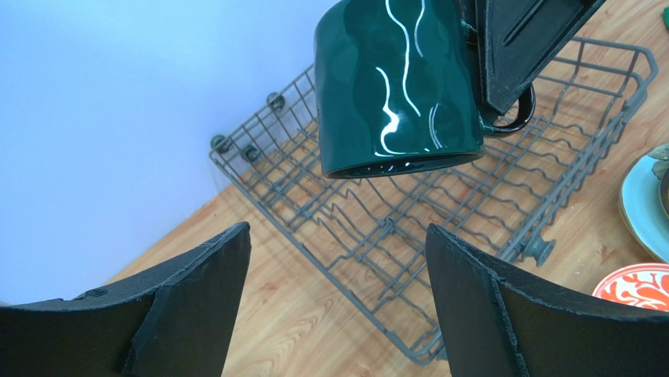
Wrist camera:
The way the dark teal mug at (x=407, y=119) must go, vertically in the frame, to land at the dish rack at (x=354, y=221) is down.
Increasing the gripper's distance from the dish rack at (x=354, y=221) requires a lateral move to the left.
To avoid the dark teal mug at (x=407, y=119), the gripper should sidestep left.
Camera depth of the dish rack at (x=354, y=221) relative to the dark teal mug at (x=407, y=119): farther.
